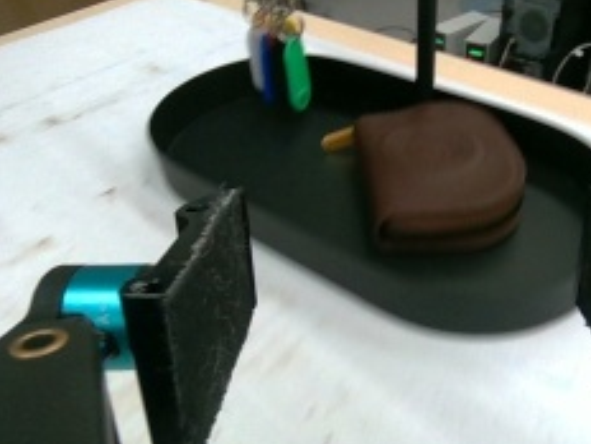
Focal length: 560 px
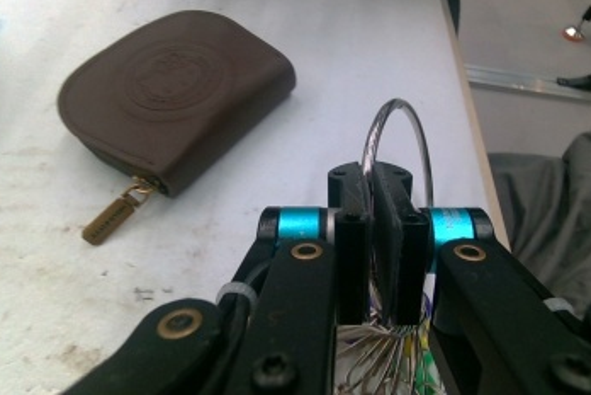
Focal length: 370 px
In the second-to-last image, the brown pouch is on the right.
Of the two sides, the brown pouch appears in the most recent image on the left.
